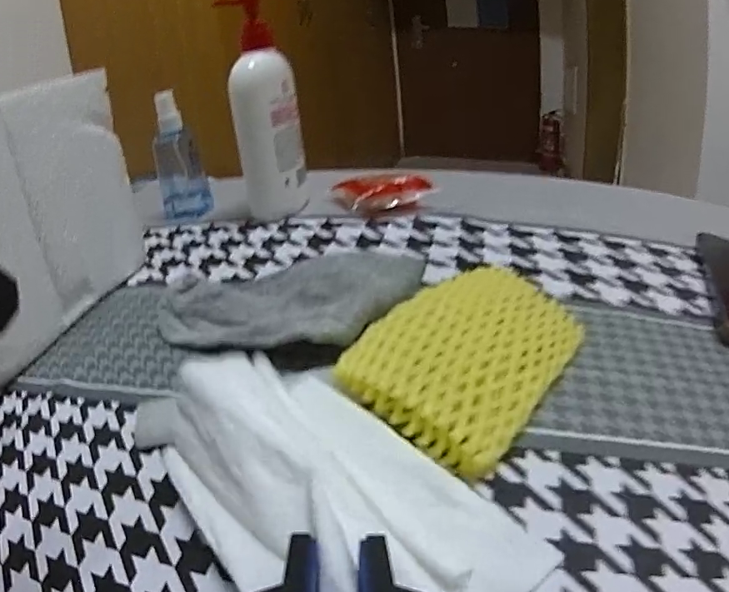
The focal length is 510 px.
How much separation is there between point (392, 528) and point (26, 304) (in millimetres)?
254

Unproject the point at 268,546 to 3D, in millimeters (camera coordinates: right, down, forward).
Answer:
(-27, 70, 130)

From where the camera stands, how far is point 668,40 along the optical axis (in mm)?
1200

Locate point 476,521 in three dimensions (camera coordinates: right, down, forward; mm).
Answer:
(35, 67, 141)

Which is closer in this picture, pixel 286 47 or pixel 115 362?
pixel 115 362

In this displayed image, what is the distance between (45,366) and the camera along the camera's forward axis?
0.261 metres

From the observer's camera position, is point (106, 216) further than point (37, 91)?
Yes

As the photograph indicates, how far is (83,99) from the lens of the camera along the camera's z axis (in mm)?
294

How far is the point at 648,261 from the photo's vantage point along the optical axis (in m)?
0.328

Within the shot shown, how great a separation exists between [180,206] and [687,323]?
0.434 meters

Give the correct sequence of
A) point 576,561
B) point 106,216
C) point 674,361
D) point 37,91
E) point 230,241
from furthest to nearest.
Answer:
point 230,241
point 106,216
point 37,91
point 674,361
point 576,561

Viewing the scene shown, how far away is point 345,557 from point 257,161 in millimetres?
346

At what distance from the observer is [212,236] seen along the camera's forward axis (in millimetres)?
416

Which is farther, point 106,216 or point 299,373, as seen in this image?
point 106,216

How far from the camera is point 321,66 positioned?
6.978 feet

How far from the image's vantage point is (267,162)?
1.320ft

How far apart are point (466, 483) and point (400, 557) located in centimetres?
4.7

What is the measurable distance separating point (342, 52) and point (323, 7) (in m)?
0.328

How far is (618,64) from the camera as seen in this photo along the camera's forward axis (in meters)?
2.234

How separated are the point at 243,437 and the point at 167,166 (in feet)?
1.238

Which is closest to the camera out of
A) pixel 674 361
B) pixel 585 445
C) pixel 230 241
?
pixel 585 445

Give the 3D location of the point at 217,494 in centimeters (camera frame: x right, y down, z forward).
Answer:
(-4.7, 6.1, 14.7)

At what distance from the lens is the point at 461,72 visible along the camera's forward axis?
138.86 inches
